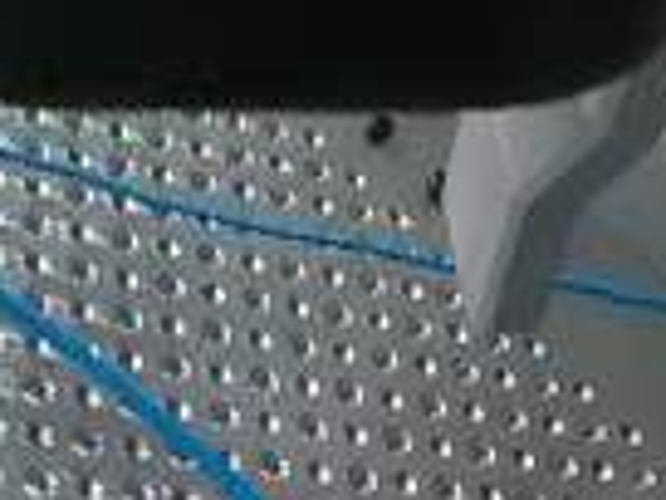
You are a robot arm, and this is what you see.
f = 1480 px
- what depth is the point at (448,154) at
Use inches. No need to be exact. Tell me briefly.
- In this image, the depth of the point at (448,154) is roughly 21 in.
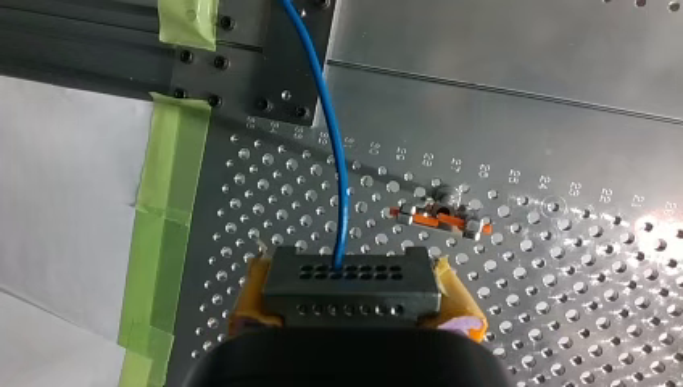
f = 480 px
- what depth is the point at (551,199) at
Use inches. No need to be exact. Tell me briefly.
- In this image, the depth of the point at (551,199) is roughly 13 in.
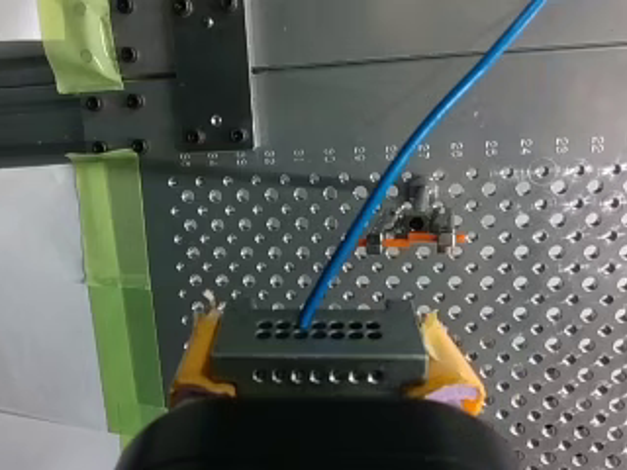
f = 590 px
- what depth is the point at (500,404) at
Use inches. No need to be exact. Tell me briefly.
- In this image, the depth of the point at (500,404) is roughly 15 in.
